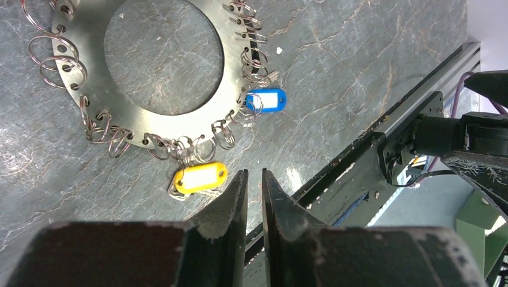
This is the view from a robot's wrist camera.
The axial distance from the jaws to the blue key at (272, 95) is 11.2 cm.
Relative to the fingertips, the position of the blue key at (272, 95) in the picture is higher.
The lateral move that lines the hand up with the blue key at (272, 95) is 1.6 cm right.
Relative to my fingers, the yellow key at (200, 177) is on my left.
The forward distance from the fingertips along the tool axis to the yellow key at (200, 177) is 3.7 cm.
